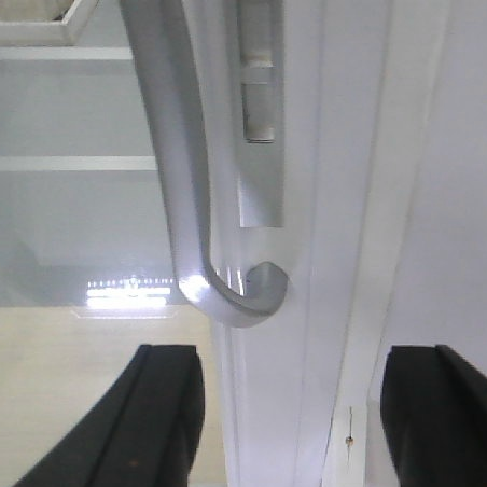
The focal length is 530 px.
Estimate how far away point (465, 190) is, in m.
0.328
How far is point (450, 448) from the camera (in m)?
0.082
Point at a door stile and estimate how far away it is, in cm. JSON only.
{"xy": [273, 432], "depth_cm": 49.6}
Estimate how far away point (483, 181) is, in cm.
32.4
